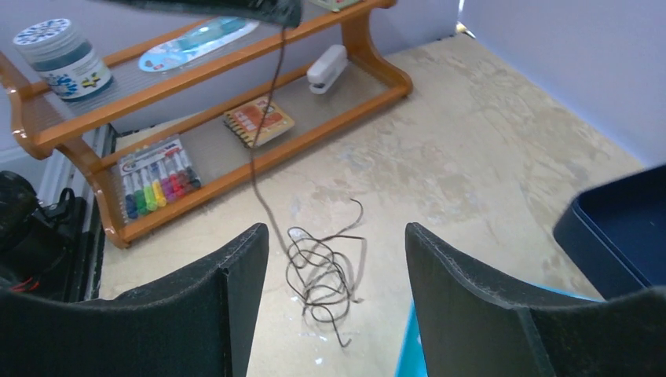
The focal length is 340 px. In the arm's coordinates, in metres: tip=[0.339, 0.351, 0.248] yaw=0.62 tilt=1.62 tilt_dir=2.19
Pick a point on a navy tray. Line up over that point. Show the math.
Navy tray: at (630, 270)
Going straight down, the gripper lands at: (364, 372)
Offset right in the picture ≈ 0.245 m
Offset up in the picture ≈ 0.062 m
Picture right, in the arm's axes = (cos(yaw), sin(yaw)) = (cos(0.62), sin(0.62)) = (0.814, 0.581)
Picture up, in the arm's axes = (-sin(yaw), cos(yaw)) = (-0.581, 0.814)
Move = offset right * picture right + offset up * picture up = 0.245 * (0.814, 0.581) + 0.062 * (-0.581, 0.814) = (0.163, 0.193) m
Target = tip + move = (0.339, 0.351) + (0.163, 0.193) = (0.502, 0.544) m
Distance to move = sqrt(0.163^2 + 0.193^2) = 0.253 m
Lined up already (within 0.02 m)? 0.253 >= 0.02, so no
